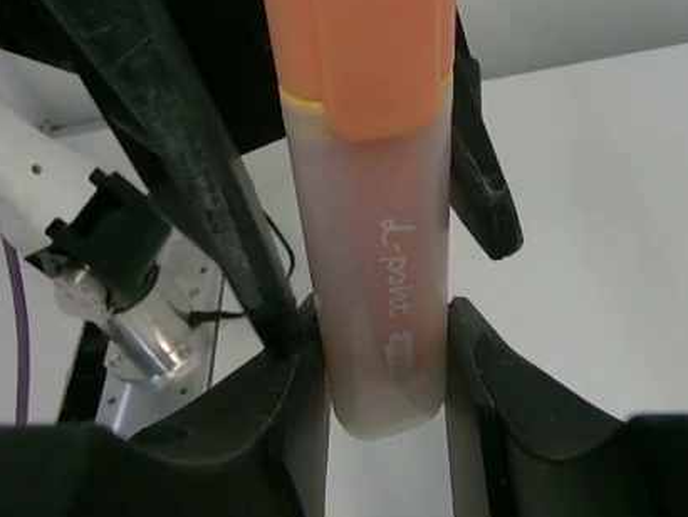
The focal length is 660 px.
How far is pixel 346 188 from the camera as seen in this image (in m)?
0.096

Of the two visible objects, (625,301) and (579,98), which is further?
(579,98)

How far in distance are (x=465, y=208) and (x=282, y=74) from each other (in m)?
0.043

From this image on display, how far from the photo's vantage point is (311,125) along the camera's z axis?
9.1 cm

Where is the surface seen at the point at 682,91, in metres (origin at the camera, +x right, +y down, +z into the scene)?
(0.335, -0.165, 0.618)

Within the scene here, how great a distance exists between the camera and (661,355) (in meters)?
0.463

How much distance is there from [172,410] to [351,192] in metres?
0.469

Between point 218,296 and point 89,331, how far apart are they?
12.0cm

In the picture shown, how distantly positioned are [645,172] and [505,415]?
1.819ft

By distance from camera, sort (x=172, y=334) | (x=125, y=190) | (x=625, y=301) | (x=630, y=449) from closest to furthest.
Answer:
(x=630, y=449)
(x=125, y=190)
(x=625, y=301)
(x=172, y=334)

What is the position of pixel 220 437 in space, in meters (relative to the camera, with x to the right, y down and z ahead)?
(-0.014, 0.020, 0.077)

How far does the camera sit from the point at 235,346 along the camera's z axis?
1.832 feet

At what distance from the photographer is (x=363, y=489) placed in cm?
46.0

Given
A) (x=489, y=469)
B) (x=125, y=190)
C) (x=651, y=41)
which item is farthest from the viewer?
(x=651, y=41)

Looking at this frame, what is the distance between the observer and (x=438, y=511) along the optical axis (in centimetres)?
43.7

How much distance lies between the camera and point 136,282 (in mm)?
472

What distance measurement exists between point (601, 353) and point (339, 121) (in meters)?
0.440

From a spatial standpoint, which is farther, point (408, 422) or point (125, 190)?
point (125, 190)

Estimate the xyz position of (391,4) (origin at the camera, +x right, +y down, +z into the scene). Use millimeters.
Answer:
(6, -31, 79)

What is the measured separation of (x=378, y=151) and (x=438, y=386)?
0.056 m

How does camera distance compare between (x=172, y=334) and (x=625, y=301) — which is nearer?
(x=625, y=301)

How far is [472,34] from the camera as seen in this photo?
75.8 centimetres

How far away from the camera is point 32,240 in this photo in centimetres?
43.4
